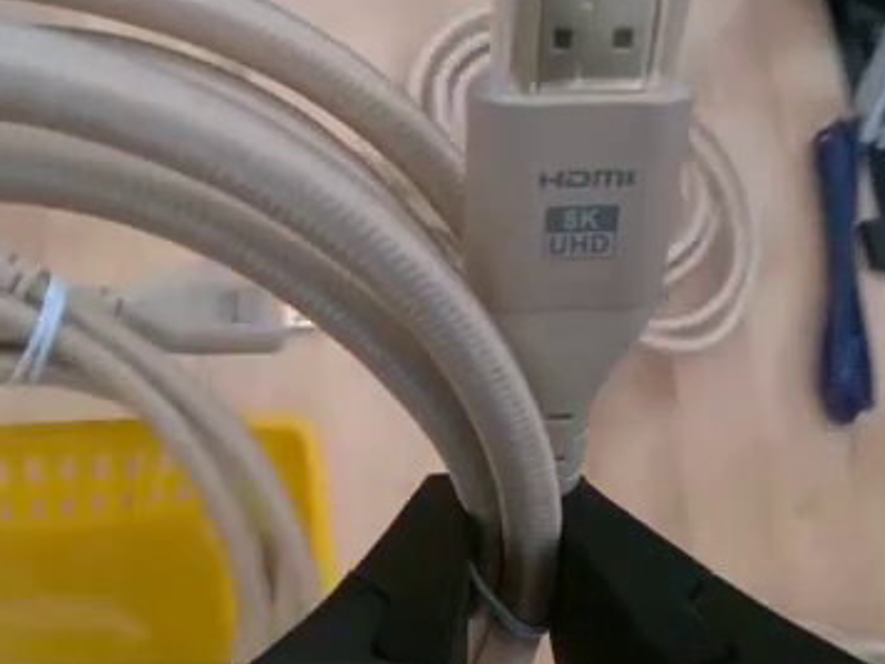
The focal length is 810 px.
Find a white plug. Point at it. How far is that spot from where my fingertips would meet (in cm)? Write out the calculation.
Where the fingertips would meet: pixel (511, 520), depth ≈ 11.0 cm
White plug: pixel (582, 95), depth ≈ 7.6 cm
Forward = object depth - fingertip depth = 7.6 - 11.0 = -3.4 cm
Right of the fingertips ≈ 0.4 cm
Down from the fingertips ≈ -4.6 cm
Distance = √(forward² + right² + down²) = √((-3.4)² + 0.4² + (-4.6)²) = 5.7 cm
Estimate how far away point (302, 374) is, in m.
0.256
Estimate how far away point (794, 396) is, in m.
0.346
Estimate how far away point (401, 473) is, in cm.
25.9
